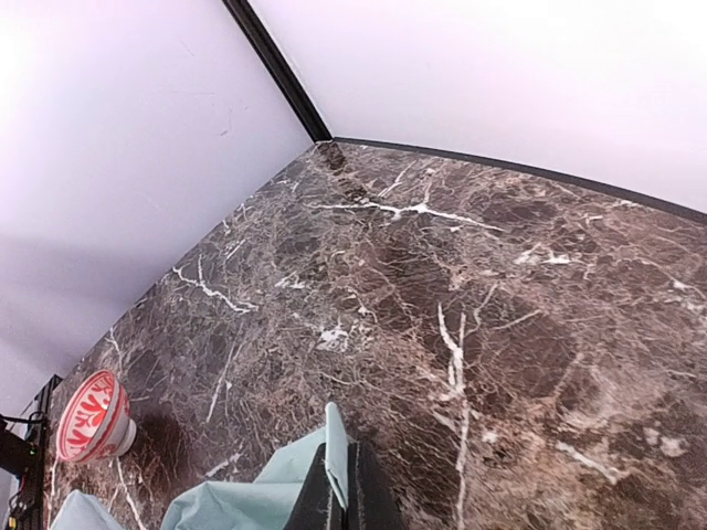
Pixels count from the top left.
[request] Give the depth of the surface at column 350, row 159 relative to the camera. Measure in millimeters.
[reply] 547
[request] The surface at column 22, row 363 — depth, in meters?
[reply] 0.532
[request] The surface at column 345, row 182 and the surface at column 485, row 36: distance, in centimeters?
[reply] 26.7
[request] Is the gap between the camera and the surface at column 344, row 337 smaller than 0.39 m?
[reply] yes
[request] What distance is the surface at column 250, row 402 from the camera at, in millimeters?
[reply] 306
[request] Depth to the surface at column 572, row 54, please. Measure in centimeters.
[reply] 23.6
